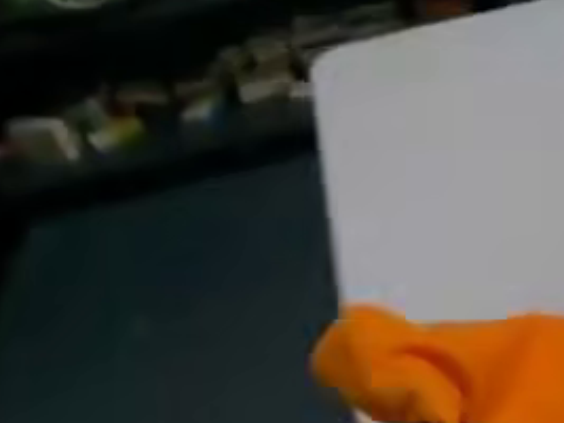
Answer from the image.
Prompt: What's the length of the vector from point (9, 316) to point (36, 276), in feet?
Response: 0.4

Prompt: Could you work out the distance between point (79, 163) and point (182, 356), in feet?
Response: 2.1

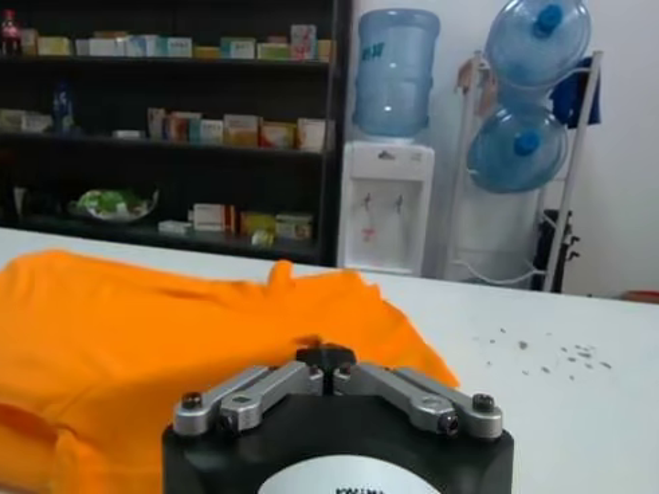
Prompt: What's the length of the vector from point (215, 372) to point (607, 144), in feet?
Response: 5.9

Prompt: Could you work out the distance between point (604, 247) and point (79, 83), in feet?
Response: 7.7

